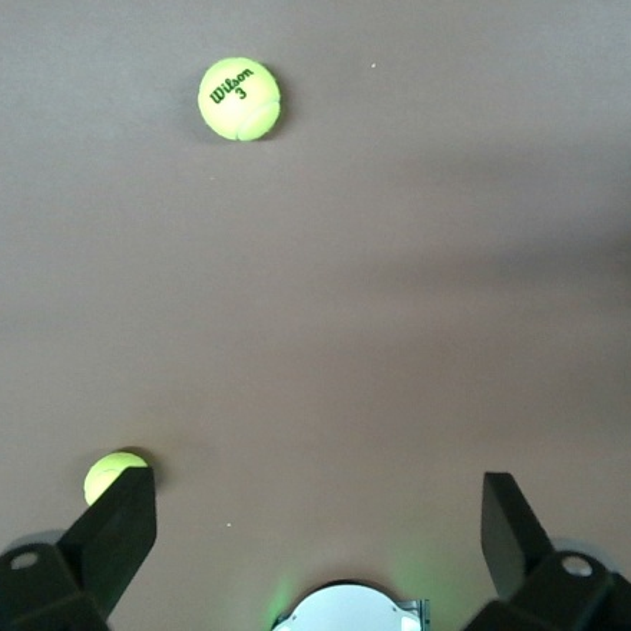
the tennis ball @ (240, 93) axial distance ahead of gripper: 12.0 inches
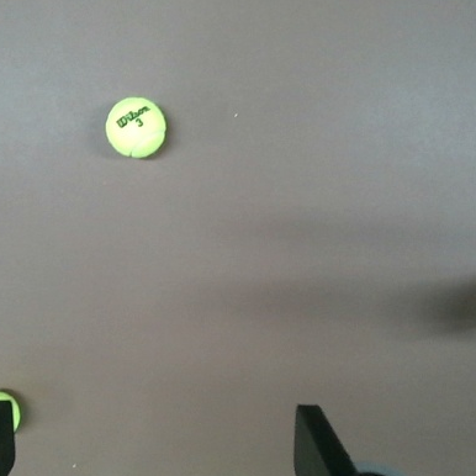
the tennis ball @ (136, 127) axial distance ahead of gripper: 15.1 inches
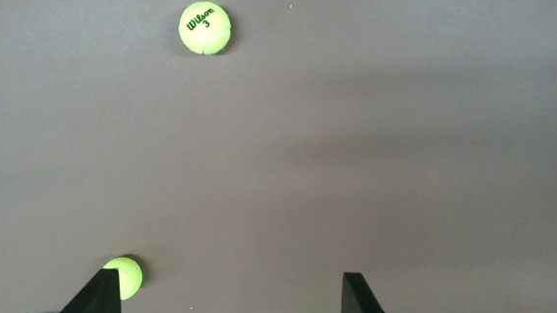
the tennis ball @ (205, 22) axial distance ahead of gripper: 13.2 inches
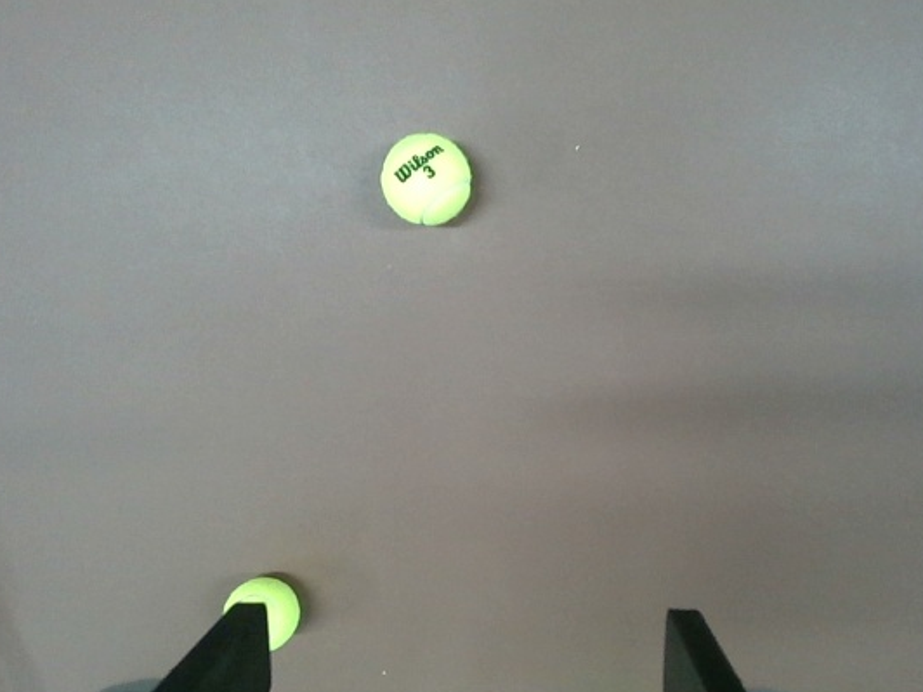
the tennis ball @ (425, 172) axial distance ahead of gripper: 13.7 inches
